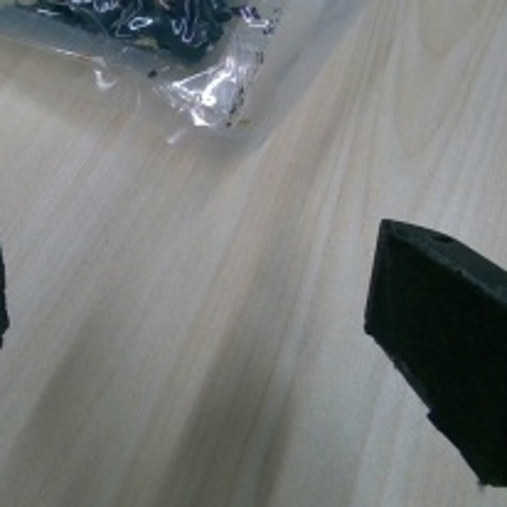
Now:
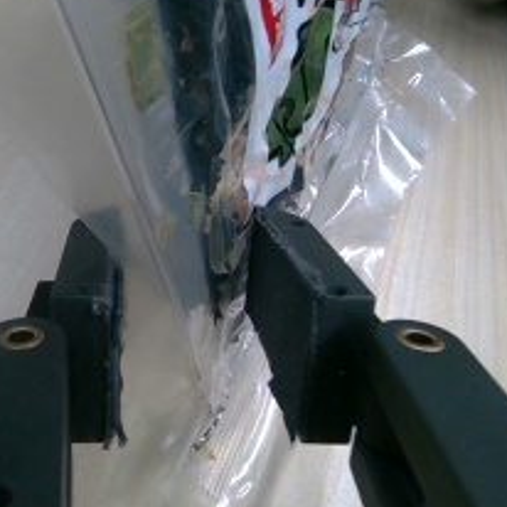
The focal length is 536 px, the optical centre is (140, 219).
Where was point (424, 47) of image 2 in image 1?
out of view
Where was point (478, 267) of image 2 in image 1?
out of view
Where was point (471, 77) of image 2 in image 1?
out of view
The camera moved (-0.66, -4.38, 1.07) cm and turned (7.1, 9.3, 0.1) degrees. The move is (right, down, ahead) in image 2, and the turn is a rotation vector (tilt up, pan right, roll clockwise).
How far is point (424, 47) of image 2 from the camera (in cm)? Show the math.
In image 1: out of view, so can't triangulate
Depth ≈ 26.6 cm
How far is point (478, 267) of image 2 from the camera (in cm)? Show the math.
In image 1: out of view, so can't triangulate
Depth ≈ 19.2 cm
